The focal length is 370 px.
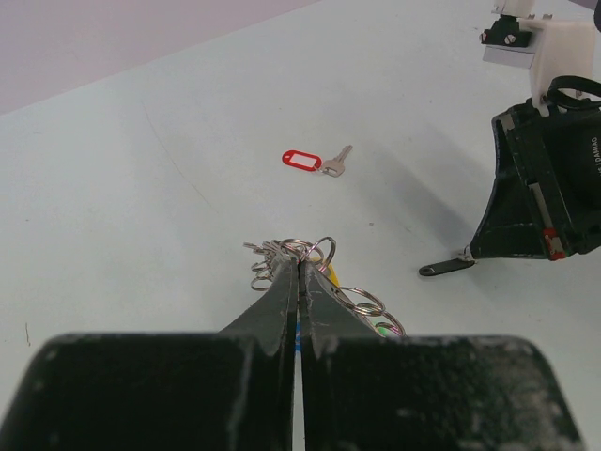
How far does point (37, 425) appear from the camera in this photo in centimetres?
3.0

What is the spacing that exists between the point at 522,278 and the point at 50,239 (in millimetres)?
474

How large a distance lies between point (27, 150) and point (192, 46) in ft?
0.962

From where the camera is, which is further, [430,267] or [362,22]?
[362,22]

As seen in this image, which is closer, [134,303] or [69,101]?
[134,303]

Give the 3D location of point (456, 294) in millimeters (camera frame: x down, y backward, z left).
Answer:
(58, -320, -134)

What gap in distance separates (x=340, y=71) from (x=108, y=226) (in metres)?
0.372

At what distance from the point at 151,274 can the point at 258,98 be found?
28.5 centimetres

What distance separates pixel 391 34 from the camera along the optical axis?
57.6 cm

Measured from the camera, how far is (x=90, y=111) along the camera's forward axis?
0.521 m

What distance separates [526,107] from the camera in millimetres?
225

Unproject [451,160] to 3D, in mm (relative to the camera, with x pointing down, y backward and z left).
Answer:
(-77, -411, -166)

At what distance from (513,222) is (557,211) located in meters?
0.047

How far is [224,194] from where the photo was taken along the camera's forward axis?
1.342 feet

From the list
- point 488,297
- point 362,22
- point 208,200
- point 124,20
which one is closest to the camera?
point 488,297

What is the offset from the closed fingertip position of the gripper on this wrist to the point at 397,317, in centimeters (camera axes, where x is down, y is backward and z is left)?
(5.8, -16.3, -8.2)

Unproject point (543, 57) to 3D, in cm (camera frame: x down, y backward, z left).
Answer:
(-10.5, -22.3, -14.7)

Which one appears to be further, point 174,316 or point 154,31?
point 154,31

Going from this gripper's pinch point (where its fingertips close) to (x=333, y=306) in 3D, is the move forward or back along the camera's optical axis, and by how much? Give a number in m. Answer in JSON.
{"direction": "back", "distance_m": 0.051}

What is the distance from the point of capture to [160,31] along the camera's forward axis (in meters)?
0.562

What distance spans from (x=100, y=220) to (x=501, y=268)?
0.414 meters

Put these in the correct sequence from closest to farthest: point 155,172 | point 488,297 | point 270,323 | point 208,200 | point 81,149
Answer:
point 270,323 → point 488,297 → point 208,200 → point 155,172 → point 81,149

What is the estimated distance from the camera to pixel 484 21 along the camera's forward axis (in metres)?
0.578

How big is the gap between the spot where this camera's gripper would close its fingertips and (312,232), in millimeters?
222

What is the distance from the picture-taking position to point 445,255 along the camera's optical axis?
34.3 cm

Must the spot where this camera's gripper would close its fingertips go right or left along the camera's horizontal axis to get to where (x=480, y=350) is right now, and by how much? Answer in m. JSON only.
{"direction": "right", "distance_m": 0.018}

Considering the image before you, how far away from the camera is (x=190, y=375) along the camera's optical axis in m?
0.033
